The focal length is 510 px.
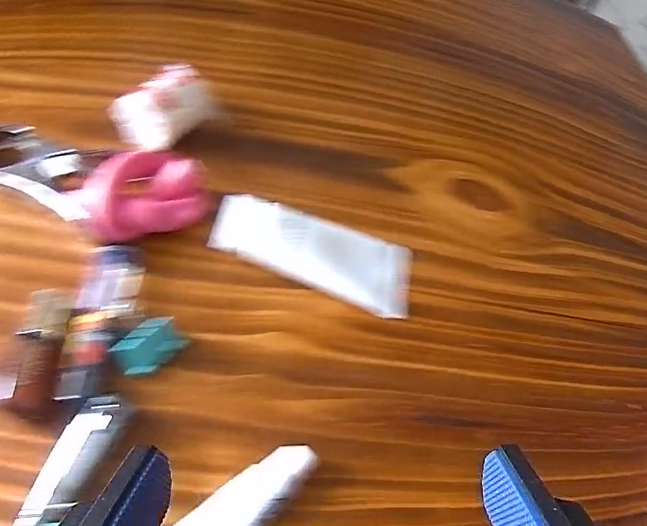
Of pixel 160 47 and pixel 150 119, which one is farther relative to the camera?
pixel 160 47

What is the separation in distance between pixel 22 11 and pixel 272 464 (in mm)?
411

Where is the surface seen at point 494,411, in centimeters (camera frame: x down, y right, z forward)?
(7.6, 9.0, 25.0)

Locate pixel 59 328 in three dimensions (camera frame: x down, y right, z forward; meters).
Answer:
(0.027, -0.117, 0.205)

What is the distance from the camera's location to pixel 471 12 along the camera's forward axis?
0.490 m

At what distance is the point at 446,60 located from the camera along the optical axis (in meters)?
0.416

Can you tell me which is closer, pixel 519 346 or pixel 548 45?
pixel 519 346

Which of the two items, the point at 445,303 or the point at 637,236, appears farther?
the point at 637,236

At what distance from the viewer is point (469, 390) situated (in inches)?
9.96

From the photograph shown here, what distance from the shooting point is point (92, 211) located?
0.756ft

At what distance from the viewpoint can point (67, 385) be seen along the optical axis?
19.7 centimetres

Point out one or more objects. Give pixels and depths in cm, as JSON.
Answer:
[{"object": "desk", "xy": [401, 105], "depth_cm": 36.3}, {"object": "green cap", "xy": [235, 516], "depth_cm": 19.2}]

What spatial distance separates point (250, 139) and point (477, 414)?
0.681 ft

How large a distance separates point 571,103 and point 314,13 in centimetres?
25.4

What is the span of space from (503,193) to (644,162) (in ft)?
0.714

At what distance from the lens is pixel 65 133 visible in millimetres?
283

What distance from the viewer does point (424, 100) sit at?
14.74 inches

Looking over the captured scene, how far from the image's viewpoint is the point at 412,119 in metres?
0.357
